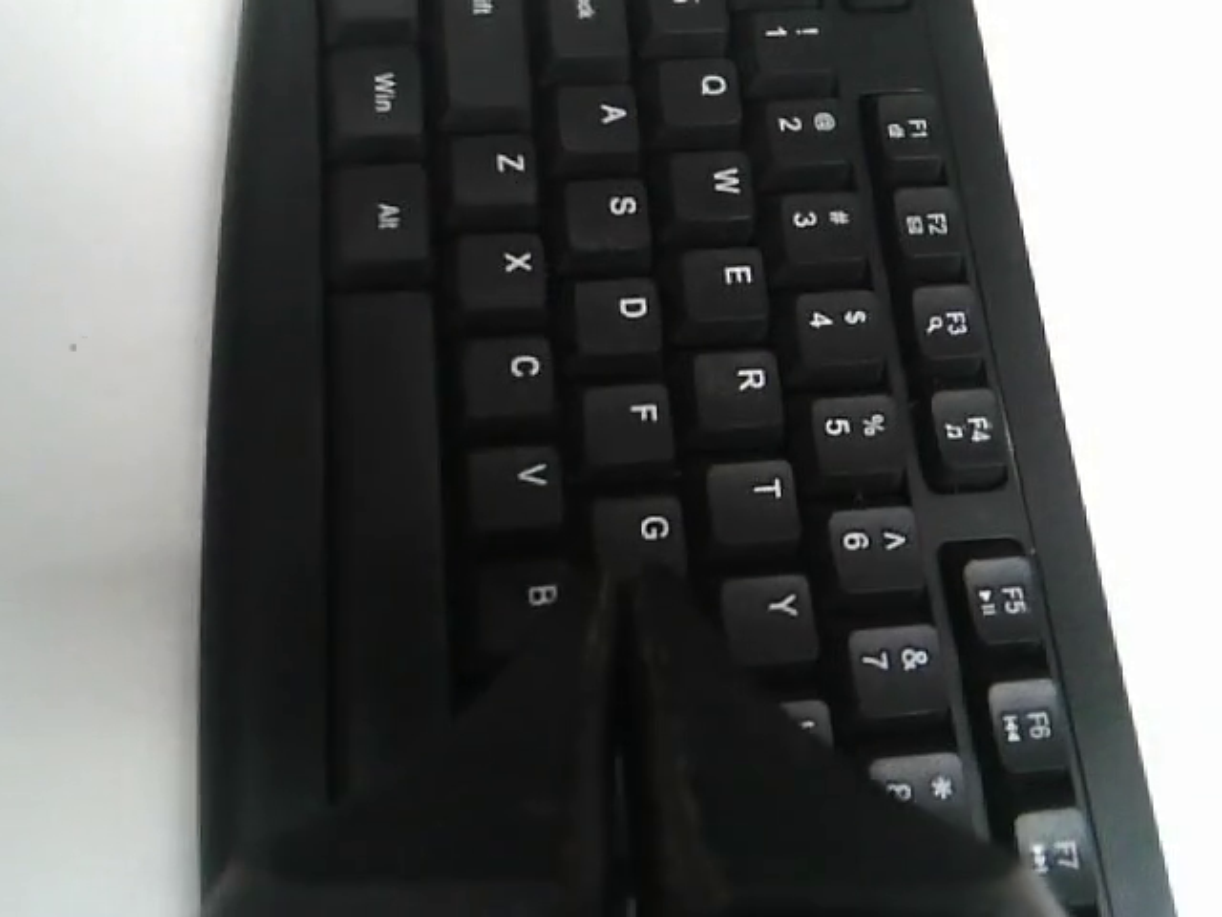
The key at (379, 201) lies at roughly sixteen centimetres from the camera.
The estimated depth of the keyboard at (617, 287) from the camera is sixteen centimetres.
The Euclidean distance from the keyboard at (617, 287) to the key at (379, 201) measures four centimetres.
